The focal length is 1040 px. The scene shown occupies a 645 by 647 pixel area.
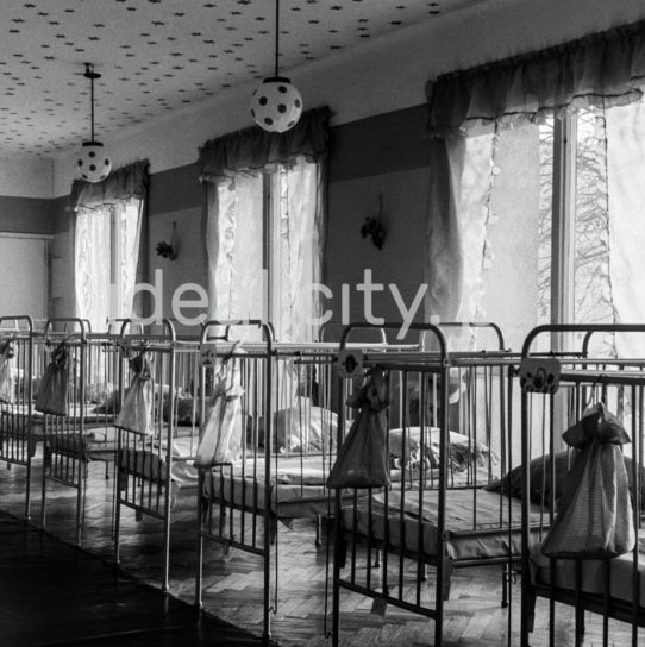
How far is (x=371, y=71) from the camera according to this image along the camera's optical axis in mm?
6550

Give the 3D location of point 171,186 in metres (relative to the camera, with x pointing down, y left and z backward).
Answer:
(-1.16, 1.27, -8.80)

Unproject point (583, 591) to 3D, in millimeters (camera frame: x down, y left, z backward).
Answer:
(727, -708, -2853)

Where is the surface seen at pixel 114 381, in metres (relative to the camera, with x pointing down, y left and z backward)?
(0.35, 1.25, -6.26)

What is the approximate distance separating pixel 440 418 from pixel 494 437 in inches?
108

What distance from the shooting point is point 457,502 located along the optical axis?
3856mm

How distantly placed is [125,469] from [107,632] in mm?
1266

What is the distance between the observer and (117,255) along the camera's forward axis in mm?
9884

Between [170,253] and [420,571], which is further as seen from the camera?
[170,253]

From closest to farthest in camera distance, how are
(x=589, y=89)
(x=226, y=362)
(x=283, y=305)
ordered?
(x=226, y=362)
(x=589, y=89)
(x=283, y=305)

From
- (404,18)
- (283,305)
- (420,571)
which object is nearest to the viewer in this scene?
(420,571)

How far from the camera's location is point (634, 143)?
481 centimetres

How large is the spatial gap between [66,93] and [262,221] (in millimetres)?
1846

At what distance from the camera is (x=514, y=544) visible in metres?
3.52

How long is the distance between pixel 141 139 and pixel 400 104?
3.68 m

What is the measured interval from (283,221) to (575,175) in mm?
2744

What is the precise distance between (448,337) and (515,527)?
226 centimetres

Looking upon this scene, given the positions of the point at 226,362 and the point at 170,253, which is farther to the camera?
the point at 170,253

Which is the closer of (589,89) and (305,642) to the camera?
(305,642)

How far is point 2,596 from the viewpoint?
4215 millimetres

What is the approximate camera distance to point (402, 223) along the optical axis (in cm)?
630

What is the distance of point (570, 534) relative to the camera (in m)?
2.63

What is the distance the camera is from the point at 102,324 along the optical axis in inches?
394
